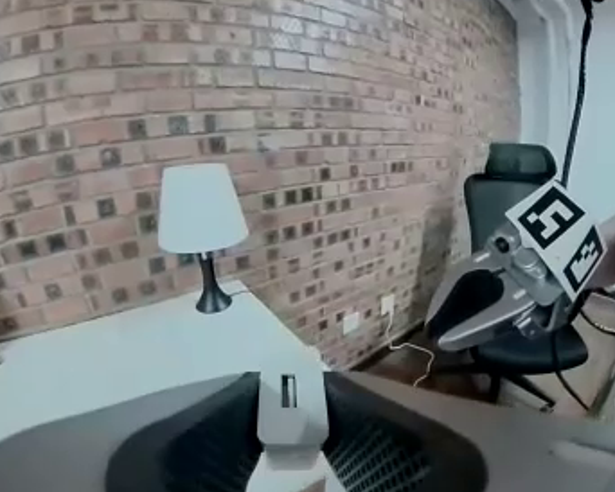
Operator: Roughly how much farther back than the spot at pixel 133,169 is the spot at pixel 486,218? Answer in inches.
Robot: 21.4 inches
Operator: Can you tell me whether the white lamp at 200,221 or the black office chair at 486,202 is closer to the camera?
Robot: the white lamp
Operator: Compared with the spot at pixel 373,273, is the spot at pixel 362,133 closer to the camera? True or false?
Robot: true
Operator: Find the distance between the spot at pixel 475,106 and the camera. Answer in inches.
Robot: 55.5 inches
